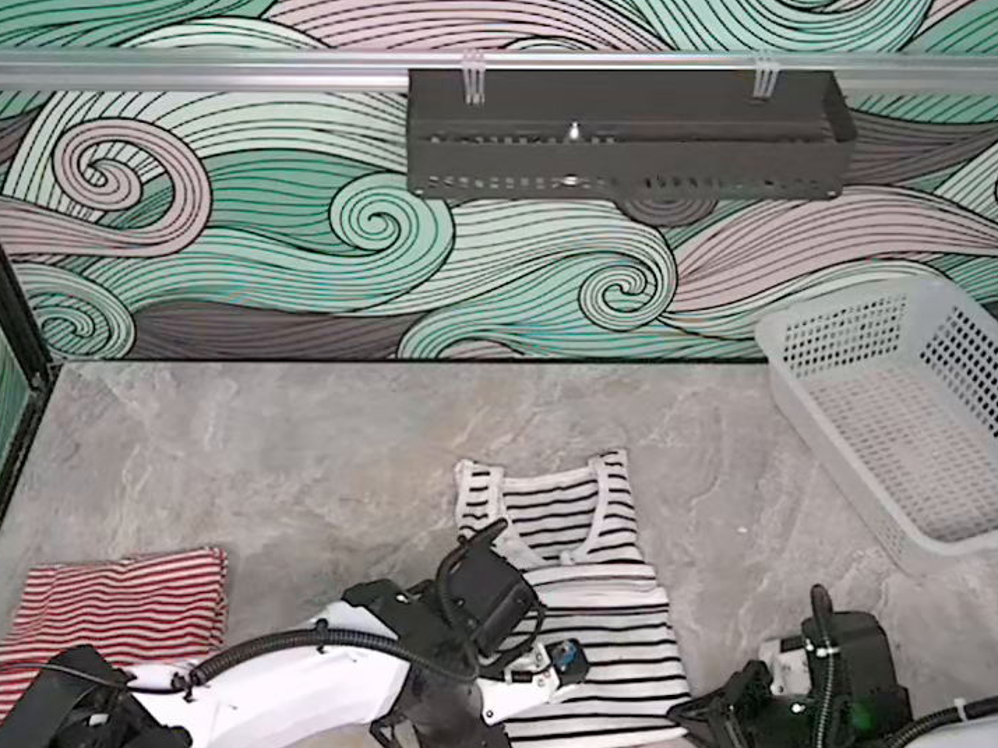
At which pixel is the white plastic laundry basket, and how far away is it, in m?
(942, 436), 1.157 m
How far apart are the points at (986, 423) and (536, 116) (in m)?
0.617
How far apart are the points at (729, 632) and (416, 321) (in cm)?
51.9
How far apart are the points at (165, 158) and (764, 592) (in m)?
0.769
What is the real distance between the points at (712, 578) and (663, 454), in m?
0.175
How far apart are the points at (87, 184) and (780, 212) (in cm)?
75.5
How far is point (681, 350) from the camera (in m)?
1.269
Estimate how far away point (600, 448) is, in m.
1.146
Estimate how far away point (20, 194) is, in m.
1.095
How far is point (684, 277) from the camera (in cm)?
119.1
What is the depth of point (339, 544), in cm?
106.9
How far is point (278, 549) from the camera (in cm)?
106.0
